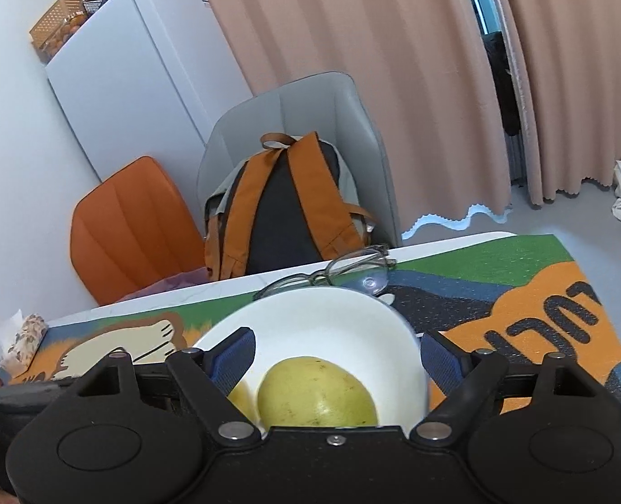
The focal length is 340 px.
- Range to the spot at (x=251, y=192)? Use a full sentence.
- The distance from the camera to the spot at (x=251, y=192) is 64.9 centimetres.
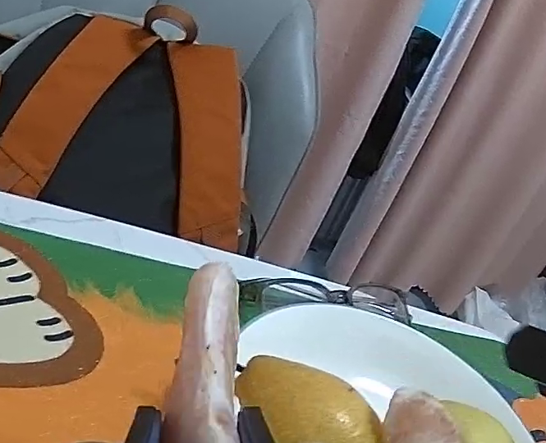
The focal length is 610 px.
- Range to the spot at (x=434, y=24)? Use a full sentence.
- The distance from the camera to the spot at (x=434, y=24) is 161.6 centimetres.
